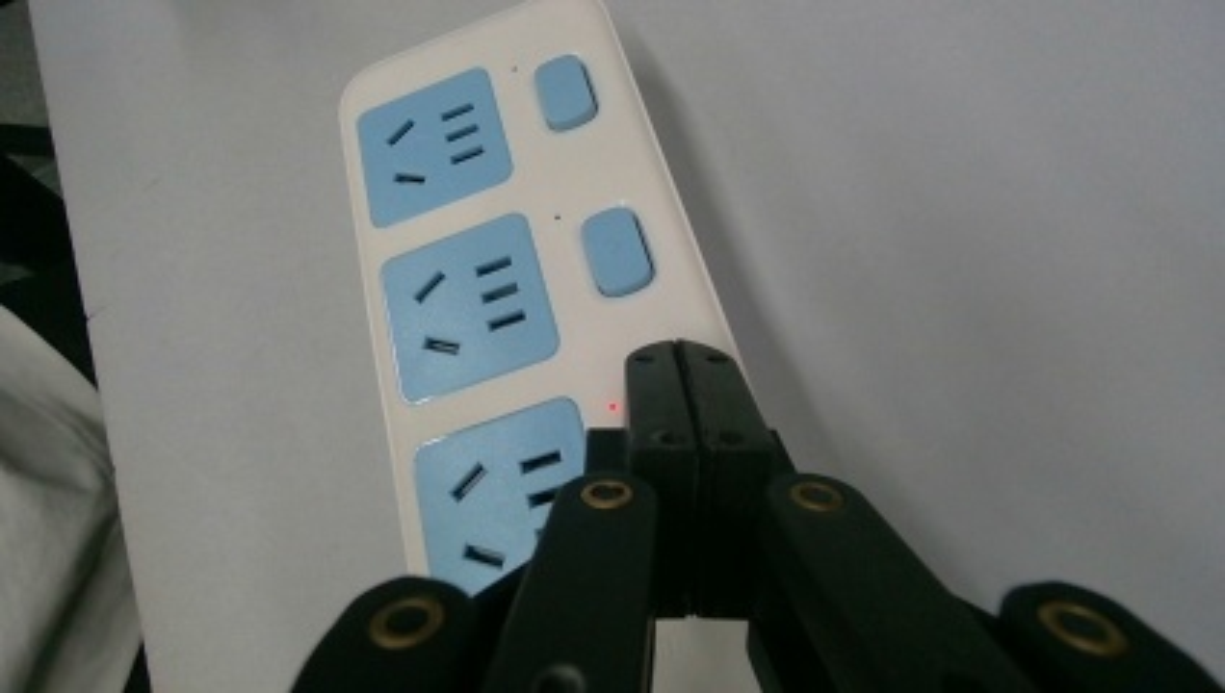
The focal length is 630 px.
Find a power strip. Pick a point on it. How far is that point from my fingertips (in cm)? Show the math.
Where the fingertips would meet: at (661, 382), depth ≈ 11.2 cm
Power strip: at (533, 269), depth ≈ 12.7 cm
Ahead = object depth - fingertip depth = 12.7 - 11.2 = 1.5 cm
Right of the fingertips ≈ -2.5 cm
Down from the fingertips ≈ -2.2 cm
Total distance = sqrt(ahead^2 + right^2 + down^2) = sqrt(1.5^2 + (-2.5)^2 + (-2.2)^2) = 3.7 cm
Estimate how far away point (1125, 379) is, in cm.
12.3
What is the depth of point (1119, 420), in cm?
12.1
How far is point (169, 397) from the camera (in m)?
0.174
